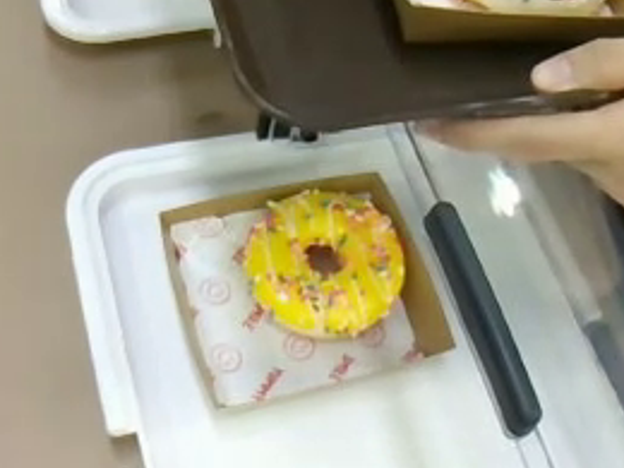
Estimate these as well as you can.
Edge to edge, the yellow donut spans 9.4 centimeters.
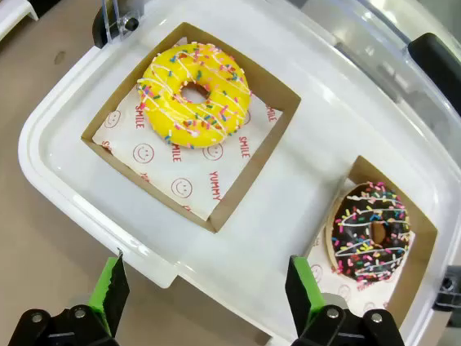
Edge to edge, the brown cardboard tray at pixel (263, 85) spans 13.5 centimeters.
